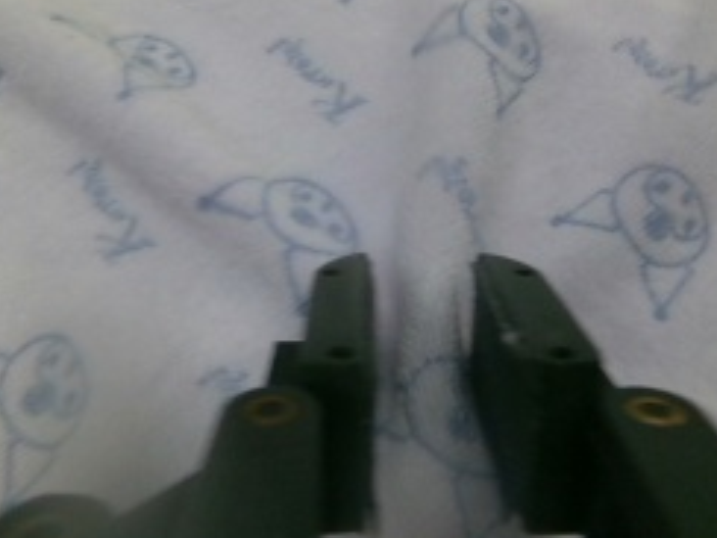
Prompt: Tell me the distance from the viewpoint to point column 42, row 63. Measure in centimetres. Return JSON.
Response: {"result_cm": 13}

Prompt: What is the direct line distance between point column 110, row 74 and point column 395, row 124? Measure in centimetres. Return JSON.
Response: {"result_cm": 6}

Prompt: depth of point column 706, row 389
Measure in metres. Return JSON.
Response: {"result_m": 0.09}

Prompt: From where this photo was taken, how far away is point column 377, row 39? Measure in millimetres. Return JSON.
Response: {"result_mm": 139}

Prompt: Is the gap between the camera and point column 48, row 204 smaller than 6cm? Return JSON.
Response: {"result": false}

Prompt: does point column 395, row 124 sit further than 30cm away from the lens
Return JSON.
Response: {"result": false}

